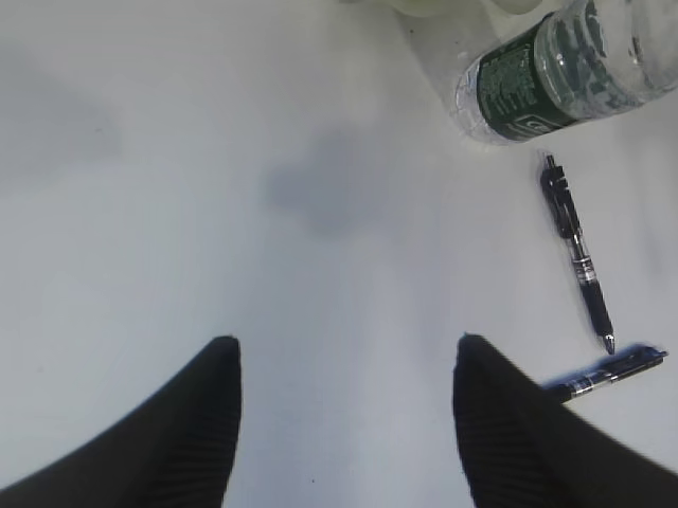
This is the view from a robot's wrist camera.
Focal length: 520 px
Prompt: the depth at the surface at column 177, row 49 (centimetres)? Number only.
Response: 28.4

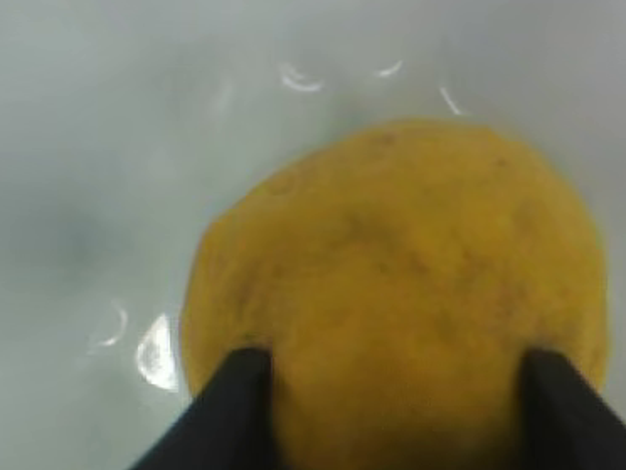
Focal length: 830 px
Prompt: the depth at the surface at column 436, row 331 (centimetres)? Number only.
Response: 10.2

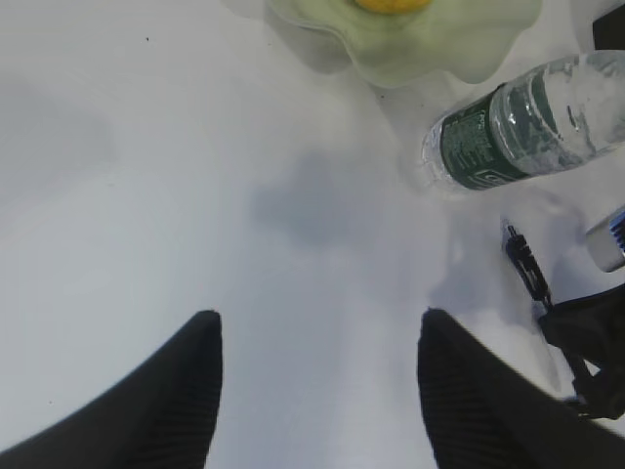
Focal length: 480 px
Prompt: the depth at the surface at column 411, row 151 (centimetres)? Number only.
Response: 35.3

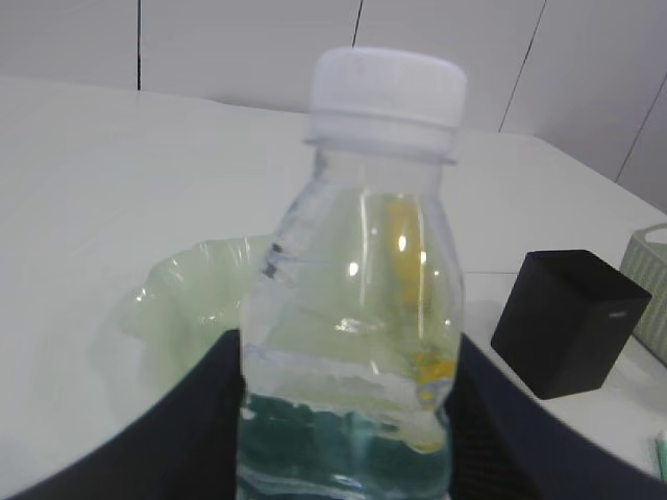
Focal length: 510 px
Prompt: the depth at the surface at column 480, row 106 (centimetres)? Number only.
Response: 108.8

